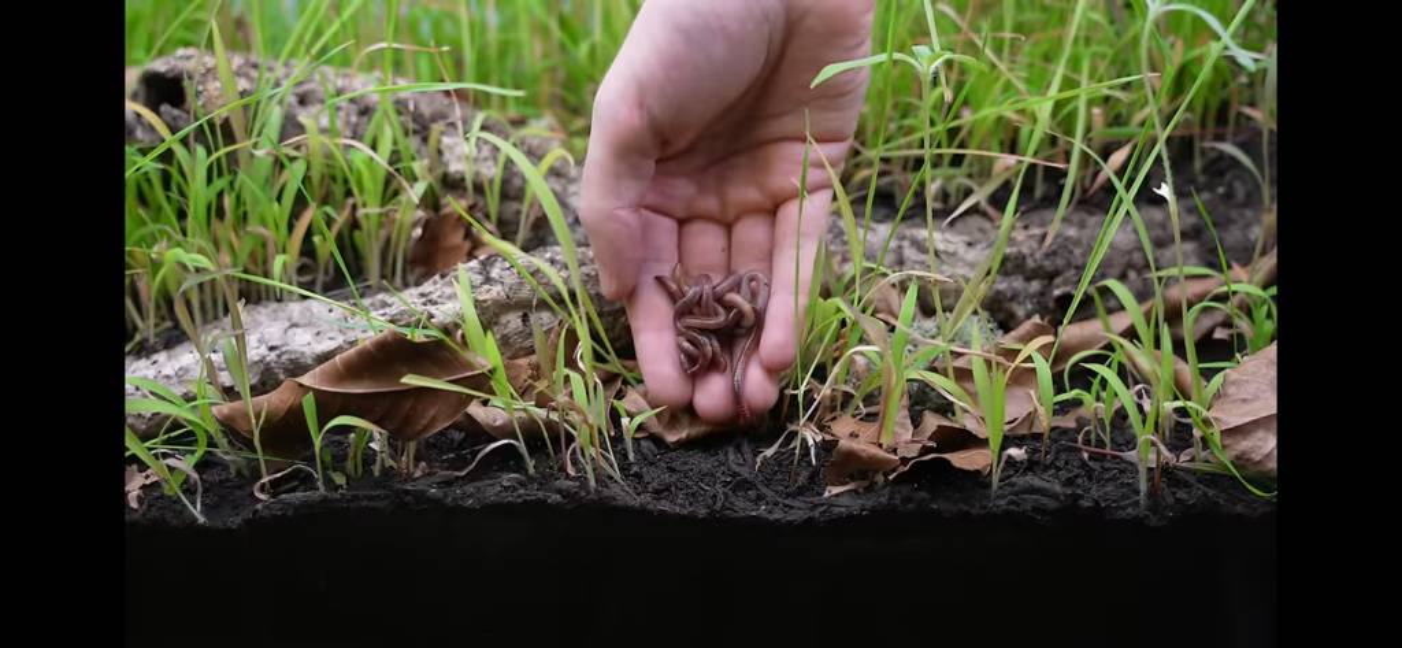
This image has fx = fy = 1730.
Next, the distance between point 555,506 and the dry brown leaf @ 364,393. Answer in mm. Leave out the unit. 97
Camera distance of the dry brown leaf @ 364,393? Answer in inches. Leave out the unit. 28.9
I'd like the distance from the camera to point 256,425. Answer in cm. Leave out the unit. 74.8
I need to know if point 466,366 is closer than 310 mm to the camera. No
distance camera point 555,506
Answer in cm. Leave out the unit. 71.0
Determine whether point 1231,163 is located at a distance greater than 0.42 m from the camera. Yes
